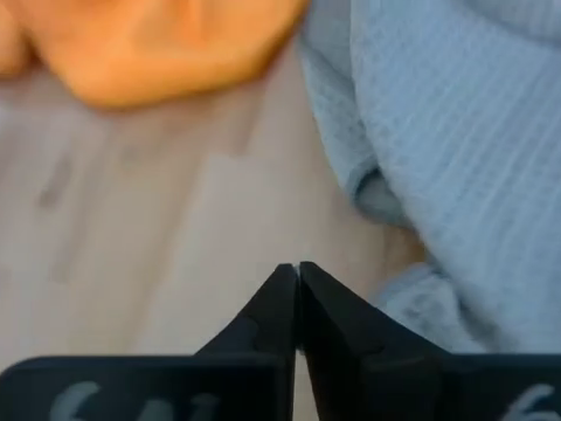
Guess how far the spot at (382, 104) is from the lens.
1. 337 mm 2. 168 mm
2
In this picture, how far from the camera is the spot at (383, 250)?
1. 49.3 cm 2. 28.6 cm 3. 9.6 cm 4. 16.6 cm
4
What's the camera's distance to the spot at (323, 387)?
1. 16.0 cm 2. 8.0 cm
2
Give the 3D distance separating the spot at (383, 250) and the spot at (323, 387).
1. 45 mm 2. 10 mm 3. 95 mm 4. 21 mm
3
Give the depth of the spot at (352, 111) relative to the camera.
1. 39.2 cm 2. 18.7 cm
2
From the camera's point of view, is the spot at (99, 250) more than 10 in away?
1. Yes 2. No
2
